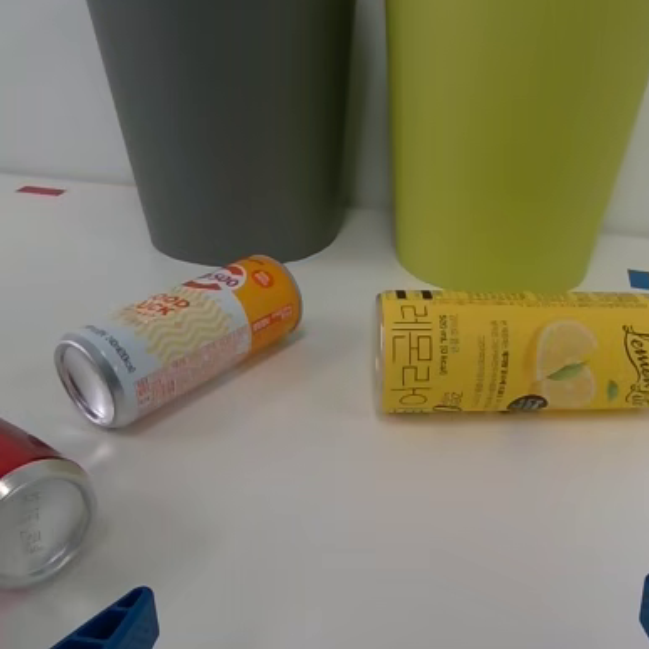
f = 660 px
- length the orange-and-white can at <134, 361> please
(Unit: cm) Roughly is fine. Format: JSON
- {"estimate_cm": 14}
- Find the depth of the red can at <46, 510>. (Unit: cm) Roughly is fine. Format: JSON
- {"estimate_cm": 24}
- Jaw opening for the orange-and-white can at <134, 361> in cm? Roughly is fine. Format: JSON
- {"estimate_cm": 5}
